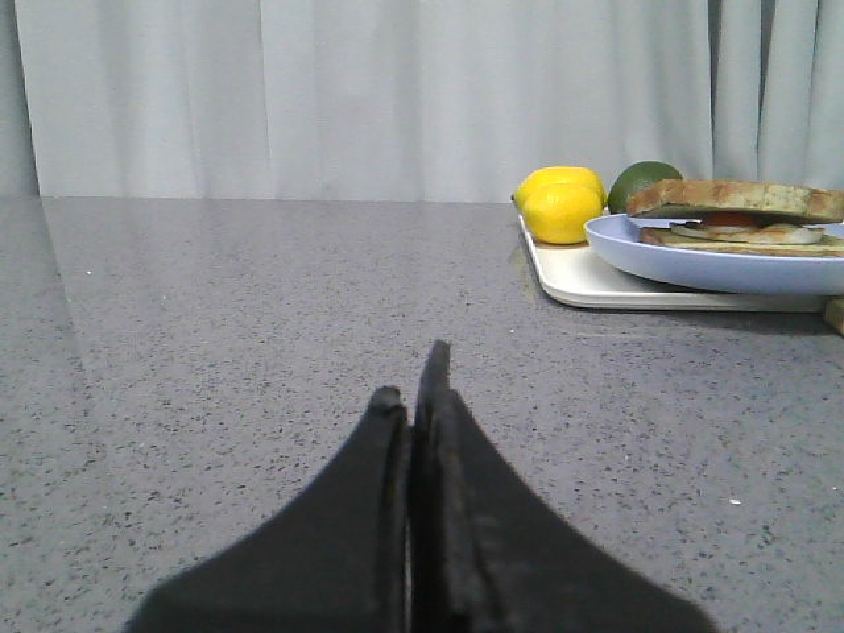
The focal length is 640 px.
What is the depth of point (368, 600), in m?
0.06
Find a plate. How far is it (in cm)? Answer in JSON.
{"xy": [711, 263], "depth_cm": 40.4}
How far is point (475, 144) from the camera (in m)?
0.76
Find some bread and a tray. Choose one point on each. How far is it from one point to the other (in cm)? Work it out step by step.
Bread: pixel (733, 199), depth ≈ 45.3 cm
Tray: pixel (580, 280), depth ≈ 50.1 cm
Difference across the image ≈ 10.9 cm
Depth difference = 50.1 - 45.3 = 4.8 cm
Straight-line distance = √(difference across the image² + depth difference²) = √(10.9² + 4.8²) = 11.9 cm
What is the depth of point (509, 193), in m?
0.78
